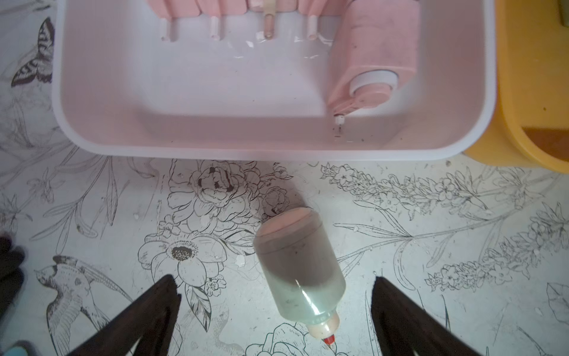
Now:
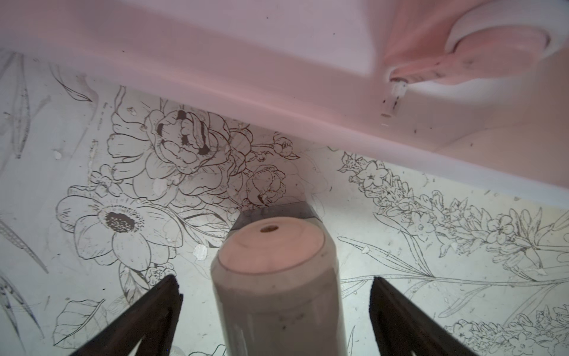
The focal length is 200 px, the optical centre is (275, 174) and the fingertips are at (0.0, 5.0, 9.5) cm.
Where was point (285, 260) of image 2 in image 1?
[290, 221]
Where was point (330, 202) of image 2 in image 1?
[321, 201]
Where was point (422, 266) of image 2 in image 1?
[400, 230]
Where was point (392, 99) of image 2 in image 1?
[337, 126]
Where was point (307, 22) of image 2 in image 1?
[277, 97]
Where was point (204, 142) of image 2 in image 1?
[229, 183]
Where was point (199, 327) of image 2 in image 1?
[250, 322]
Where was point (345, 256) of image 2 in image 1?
[343, 237]
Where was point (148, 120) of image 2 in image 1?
[191, 178]
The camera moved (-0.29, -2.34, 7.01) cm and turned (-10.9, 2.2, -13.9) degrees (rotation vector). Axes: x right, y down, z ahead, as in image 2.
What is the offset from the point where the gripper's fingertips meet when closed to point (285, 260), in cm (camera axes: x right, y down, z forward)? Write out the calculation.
Match in image 1: (290, 221)
Lens distortion: small
Without the rotation = (290, 221) rotated by (10.9, -2.2, 13.9) degrees = (275, 184)
Shift in y = 184 - 260 = -76 px
Pixels from centre = 184 - 174 = 10 px
Depth = (focal length · move down - pixels from centre · move ahead) / shift = (200 · (-2.34) - 10 · 7.01) / (-76) = (-468 - 70.1) / (-76) = -538.1 / (-76) = 7.1 cm
Right of the camera ≈ 0.4 cm
Down from the camera ≈ 2.9 cm
From the fingertips = (right, down, depth) - fingertips = (0.4, 2.9, 7.1) - (0.0, 5.0, 9.5) = (0.4, -2.1, -2.4) cm
Between the fingers? no
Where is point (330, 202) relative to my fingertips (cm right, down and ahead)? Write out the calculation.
Match in image 1: (321, 201)
Lens distortion: small
Without the rotation = (321, 201) rotated by (10.9, -2.2, 13.9) degrees = (309, 172)
Shift in y = 172 - 202 = -30 px
Pixels from centre = 172 - 174 = -2 px
Depth = (focal length · move down - pixels from centre · move ahead) / shift = (200 · (-2.34) - (-2) · 7.01) / (-30) = (-468 - (-14.02)) / (-30) = -453.98 / (-30) = 15.1 cm
Right of the camera = (x - centre x) · depth / focal length = (330 - 275) · 15.1 / 200 = 4.2 cm
Down from the camera = (y - centre y) · depth / focal length = (202 - 174) · 15.1 / 200 = 2.1 cm
From the fingertips = (right, down, depth) - fingertips = (4.2, 2.1, 15.1) - (0.0, 5.0, 9.5) = (4.2, -2.9, 5.6) cm
Between the fingers? no
